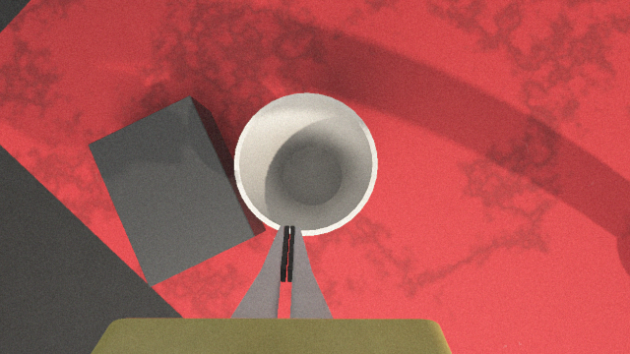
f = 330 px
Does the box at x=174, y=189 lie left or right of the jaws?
Left
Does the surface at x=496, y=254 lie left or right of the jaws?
Right
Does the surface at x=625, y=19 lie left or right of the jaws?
Right
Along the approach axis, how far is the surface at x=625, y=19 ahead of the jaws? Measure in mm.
205 mm
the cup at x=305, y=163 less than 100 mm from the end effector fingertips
No
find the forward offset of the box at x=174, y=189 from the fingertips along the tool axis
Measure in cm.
10.5 cm
